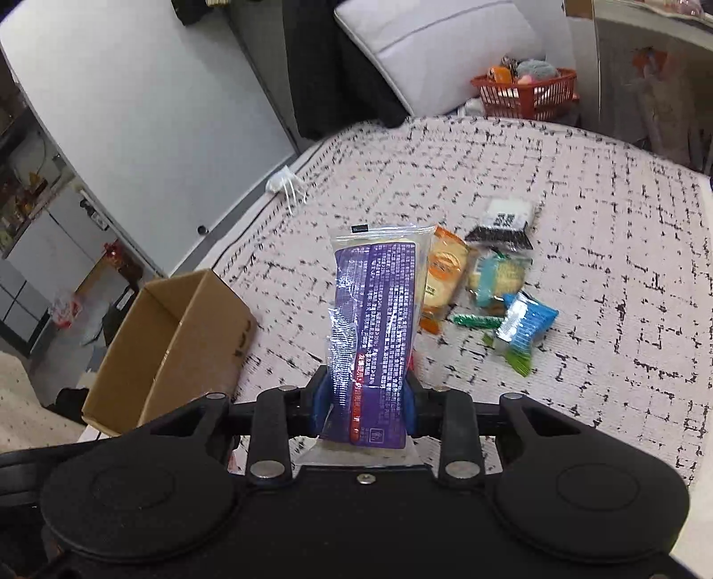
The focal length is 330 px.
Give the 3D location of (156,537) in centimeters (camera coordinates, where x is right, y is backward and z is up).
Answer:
(-3.2, -3.2, -3.7)

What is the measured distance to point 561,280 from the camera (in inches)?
10.56

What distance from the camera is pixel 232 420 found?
0.281 feet

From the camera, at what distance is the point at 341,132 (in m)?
0.604

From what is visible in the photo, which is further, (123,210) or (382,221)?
(123,210)

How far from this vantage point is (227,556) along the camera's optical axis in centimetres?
3.4

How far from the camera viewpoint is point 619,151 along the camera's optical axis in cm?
33.0

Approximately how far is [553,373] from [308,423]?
211mm

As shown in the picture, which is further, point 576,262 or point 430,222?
point 430,222

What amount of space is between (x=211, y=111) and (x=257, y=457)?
1593mm

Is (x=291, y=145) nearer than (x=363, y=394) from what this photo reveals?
No

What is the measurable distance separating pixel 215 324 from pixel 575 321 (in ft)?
1.123

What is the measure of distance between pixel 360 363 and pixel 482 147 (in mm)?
428

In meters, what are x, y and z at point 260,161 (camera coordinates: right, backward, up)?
(-0.524, -1.525, 0.661)

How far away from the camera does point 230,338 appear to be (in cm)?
33.8

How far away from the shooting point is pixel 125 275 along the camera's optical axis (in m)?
1.518

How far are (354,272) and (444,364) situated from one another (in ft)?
0.502

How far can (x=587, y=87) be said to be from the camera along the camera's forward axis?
392mm

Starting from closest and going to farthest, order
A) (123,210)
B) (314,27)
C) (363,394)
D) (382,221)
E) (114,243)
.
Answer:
1. (363,394)
2. (382,221)
3. (314,27)
4. (123,210)
5. (114,243)

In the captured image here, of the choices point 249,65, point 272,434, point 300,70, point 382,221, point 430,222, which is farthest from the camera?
point 249,65

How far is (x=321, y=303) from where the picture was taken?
1.209 feet

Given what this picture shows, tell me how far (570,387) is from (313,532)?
24.0cm

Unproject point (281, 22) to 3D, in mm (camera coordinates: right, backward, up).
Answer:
(-338, -978, 1090)
